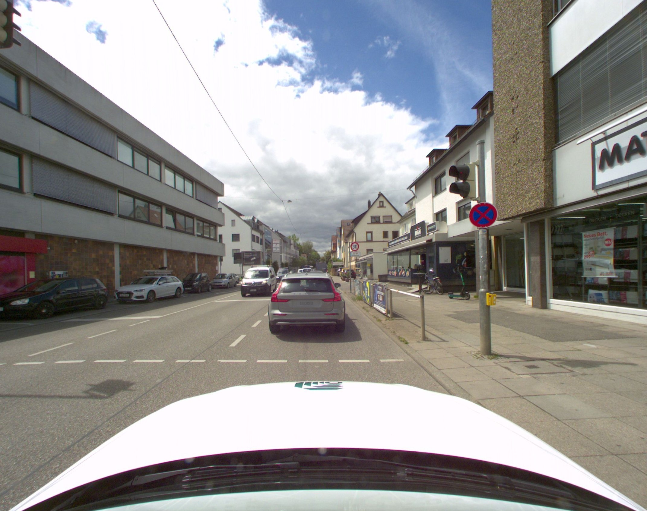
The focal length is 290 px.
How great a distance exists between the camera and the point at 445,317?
27.2 feet

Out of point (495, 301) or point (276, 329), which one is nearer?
point (276, 329)

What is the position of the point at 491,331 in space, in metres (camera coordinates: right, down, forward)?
(3.59, 1.62, 6.33)

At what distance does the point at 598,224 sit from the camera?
852 cm

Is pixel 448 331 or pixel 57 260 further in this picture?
pixel 57 260

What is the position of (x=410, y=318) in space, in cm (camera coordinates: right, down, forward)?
(246, 180, 842)

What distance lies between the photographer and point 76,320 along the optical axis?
10001 mm

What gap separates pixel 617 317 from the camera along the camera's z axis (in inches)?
278

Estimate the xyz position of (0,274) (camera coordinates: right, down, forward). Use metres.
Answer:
(-13.96, 0.83, 12.14)

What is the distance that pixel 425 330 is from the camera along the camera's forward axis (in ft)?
22.0

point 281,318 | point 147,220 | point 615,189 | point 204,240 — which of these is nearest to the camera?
point 281,318

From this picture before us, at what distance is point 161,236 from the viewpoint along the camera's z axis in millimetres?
22696

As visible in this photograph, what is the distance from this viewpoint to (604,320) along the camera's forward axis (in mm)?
6855

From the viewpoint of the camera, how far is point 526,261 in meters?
10.0

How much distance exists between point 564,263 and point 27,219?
21484 millimetres

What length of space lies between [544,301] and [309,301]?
24.8ft

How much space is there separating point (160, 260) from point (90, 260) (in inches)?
258

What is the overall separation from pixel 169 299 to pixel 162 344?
1283 cm

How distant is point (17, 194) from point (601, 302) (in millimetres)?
22128

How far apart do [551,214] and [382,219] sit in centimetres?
4057

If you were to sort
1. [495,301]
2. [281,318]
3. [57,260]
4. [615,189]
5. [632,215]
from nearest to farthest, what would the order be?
[281,318] → [615,189] → [632,215] → [495,301] → [57,260]

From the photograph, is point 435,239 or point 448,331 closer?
point 448,331

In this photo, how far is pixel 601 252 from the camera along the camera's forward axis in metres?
7.60
